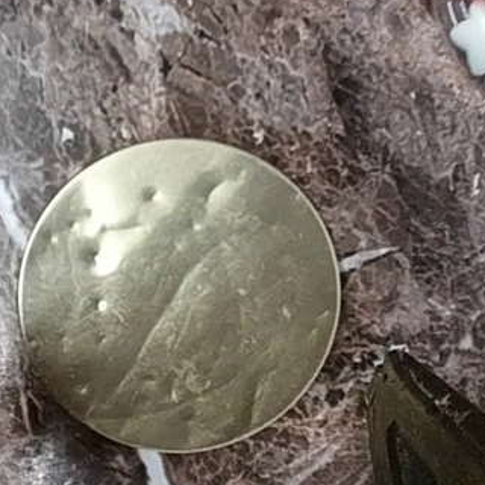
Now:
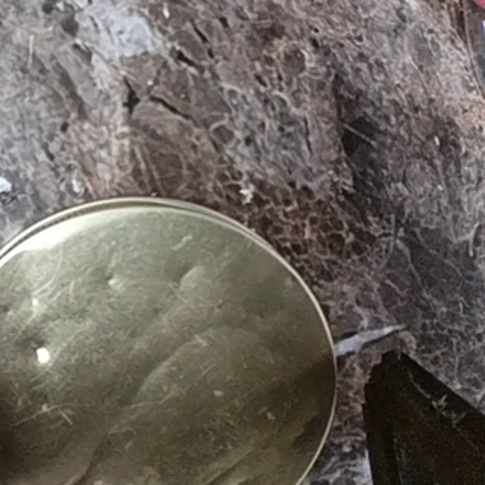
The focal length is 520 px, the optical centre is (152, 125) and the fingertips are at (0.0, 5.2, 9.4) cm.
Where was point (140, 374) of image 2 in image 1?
[179, 275]
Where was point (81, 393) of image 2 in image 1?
[130, 293]
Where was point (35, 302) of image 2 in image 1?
[94, 216]
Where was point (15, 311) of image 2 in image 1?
[78, 225]
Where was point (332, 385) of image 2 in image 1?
[337, 292]
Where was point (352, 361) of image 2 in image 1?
[354, 277]
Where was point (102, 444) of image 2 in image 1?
[148, 340]
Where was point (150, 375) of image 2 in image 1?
[187, 276]
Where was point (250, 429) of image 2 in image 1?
[270, 324]
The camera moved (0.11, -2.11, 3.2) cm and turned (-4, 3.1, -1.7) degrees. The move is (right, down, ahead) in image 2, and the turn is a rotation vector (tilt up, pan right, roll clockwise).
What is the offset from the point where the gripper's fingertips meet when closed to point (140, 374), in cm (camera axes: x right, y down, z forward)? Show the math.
In image 1: (179, 275)
Lens distortion: too large to triangulate
Depth ~ 9.2 cm
Right of the camera ~ -0.2 cm
Down from the camera ~ 4.8 cm
From the fingertips = (right, down, depth) - fingertips = (-0.2, 4.8, 9.2) - (0.0, 5.2, 9.4) = (-0.2, -0.4, -0.2) cm
If I closed now, would that point be between the fingertips? yes
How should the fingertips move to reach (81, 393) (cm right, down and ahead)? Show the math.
In image 1: (130, 293)
Lens distortion: too large to triangulate
Depth ~ 9.1 cm
Right of the camera ~ -1.4 cm
Down from the camera ~ 5.2 cm
From the fingertips = (right, down, depth) - fingertips = (-1.4, 5.2, 9.1) - (0.0, 5.2, 9.4) = (-1.4, 0.0, -0.3) cm
If I closed now, would that point be between the fingertips? yes
